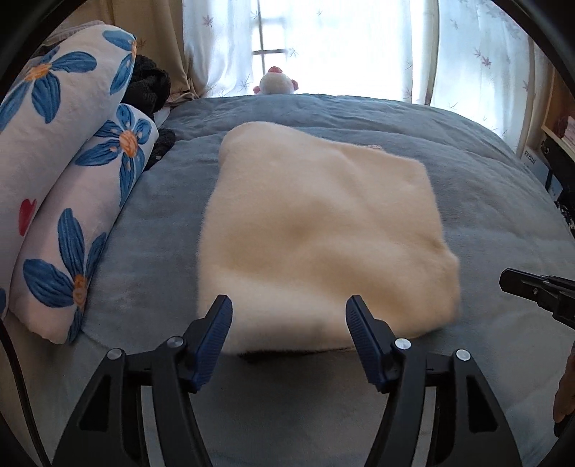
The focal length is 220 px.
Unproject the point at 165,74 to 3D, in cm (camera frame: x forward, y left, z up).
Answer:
(47.6, 39.2, 54.9)

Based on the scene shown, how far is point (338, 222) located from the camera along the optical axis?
0.207m

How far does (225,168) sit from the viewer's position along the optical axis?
233 mm

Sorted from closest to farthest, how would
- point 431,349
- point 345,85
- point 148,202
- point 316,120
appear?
1. point 431,349
2. point 148,202
3. point 316,120
4. point 345,85

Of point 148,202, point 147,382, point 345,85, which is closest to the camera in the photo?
point 147,382

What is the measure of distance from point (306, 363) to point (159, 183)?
434 mm

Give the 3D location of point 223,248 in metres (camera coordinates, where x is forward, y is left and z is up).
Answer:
(0.178, 0.052, -0.004)

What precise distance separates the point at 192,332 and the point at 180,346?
1.0 cm

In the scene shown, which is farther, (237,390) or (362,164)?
(362,164)

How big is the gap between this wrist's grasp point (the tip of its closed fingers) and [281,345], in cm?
5.2

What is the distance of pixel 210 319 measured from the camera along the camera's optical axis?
89 millimetres

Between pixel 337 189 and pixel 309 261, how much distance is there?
0.091m

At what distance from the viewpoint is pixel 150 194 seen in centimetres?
38.8

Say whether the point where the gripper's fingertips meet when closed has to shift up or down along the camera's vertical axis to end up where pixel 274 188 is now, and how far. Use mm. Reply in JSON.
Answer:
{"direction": "up", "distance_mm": 88}

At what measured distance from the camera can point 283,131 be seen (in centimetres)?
27.5

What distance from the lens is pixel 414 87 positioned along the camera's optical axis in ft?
2.259

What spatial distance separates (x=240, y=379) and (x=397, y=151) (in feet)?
1.727

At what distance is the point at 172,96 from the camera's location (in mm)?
690

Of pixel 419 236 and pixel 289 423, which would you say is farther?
pixel 419 236

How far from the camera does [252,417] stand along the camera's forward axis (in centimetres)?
17.5

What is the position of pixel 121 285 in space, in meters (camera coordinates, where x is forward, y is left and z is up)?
(0.271, 0.256, -0.065)

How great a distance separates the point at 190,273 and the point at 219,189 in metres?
0.130

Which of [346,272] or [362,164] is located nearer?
[346,272]

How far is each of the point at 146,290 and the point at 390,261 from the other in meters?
0.311

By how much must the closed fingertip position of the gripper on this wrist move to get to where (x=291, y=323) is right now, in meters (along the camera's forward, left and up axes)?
(0.027, -0.004, -0.025)

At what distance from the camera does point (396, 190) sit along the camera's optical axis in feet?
0.814

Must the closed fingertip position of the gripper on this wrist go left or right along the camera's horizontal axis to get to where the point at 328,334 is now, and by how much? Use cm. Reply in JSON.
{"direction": "right", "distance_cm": 3.4}
